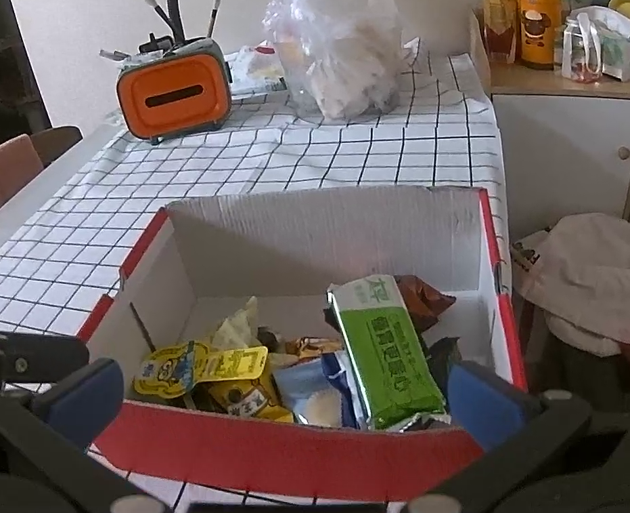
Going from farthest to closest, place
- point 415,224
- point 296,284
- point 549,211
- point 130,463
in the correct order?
point 549,211
point 296,284
point 415,224
point 130,463

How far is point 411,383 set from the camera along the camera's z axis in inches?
11.21

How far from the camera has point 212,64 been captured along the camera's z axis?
0.779 m

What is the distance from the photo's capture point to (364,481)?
0.275 m

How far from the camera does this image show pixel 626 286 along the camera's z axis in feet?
2.381

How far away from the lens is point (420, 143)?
69.5 centimetres

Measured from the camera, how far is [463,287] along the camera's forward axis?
17.18 inches

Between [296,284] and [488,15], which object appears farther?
[488,15]

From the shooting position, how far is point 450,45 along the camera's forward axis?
3.415 feet

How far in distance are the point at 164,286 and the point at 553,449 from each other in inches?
15.64

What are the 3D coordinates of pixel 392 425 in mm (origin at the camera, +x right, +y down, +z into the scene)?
(45, 97, 277)

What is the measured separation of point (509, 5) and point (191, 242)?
0.732 metres

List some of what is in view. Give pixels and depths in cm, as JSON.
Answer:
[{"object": "yellow cartoon pouch", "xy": [170, 367], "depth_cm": 36.2}, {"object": "blue-white packet", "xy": [319, 395], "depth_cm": 32.1}, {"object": "red cardboard box", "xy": [286, 446], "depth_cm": 25.6}, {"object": "green packet", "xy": [390, 354], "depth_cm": 30.1}]

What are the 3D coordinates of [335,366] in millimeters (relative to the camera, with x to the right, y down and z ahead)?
(14, 72, 326)

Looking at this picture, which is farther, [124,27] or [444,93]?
[124,27]

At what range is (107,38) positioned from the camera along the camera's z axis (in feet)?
3.950

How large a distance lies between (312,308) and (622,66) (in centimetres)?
72.4

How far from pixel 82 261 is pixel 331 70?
1.496 feet
